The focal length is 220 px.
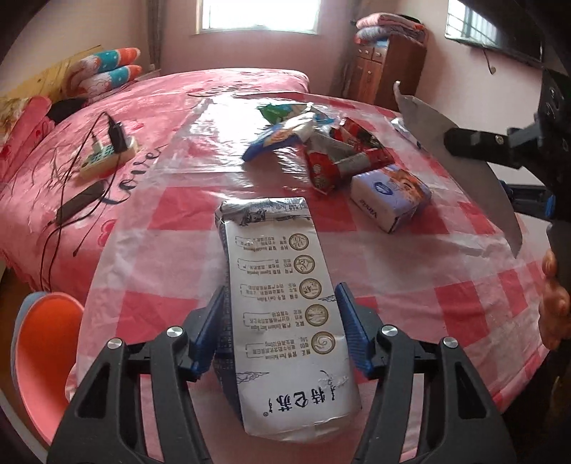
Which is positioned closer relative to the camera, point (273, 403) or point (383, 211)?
point (273, 403)

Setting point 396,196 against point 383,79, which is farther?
point 383,79

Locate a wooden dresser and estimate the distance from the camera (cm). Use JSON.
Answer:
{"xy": [385, 68], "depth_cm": 106.2}

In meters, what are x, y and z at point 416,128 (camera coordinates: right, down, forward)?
(0.087, -0.068, 0.111)

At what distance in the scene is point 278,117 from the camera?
281mm

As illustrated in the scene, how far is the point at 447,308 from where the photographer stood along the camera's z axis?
4.94 inches

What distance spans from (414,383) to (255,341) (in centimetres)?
10.4

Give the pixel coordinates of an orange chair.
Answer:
(46, 343)

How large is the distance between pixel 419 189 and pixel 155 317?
23.6cm

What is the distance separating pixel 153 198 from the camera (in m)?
0.178

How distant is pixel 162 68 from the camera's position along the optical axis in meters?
1.883

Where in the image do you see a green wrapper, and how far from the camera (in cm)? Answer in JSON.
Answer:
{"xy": [277, 111], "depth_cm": 27.8}

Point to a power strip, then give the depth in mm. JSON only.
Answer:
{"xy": [107, 157], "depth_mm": 378}

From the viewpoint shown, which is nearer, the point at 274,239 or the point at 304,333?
the point at 304,333

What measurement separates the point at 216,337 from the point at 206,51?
9.505ft

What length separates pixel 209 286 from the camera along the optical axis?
13.0cm

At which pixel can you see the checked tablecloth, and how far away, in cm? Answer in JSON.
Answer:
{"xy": [171, 271], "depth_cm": 13.4}

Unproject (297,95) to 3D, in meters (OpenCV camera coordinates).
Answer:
(0.032, -0.291, 0.396)

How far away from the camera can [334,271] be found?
0.143 metres

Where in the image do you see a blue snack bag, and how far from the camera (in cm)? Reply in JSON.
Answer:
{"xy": [278, 134], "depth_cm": 18.7}

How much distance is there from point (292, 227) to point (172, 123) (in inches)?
23.64

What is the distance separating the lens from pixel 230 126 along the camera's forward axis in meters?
0.283

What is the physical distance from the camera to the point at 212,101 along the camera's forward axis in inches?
14.59
